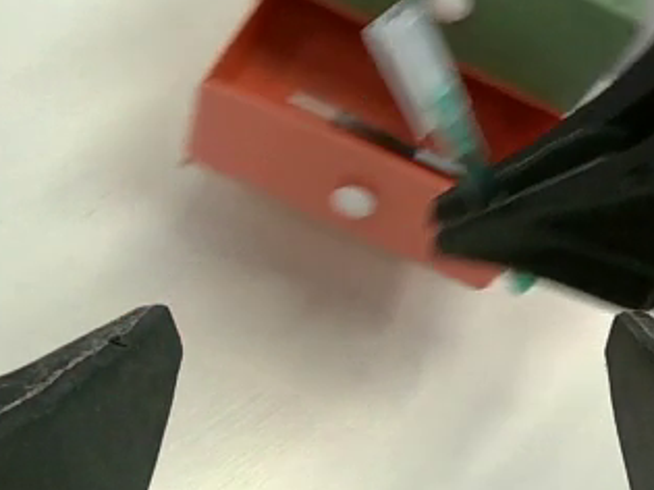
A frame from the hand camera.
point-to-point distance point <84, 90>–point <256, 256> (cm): 16.0
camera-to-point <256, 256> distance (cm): 52.0
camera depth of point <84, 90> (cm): 54.9
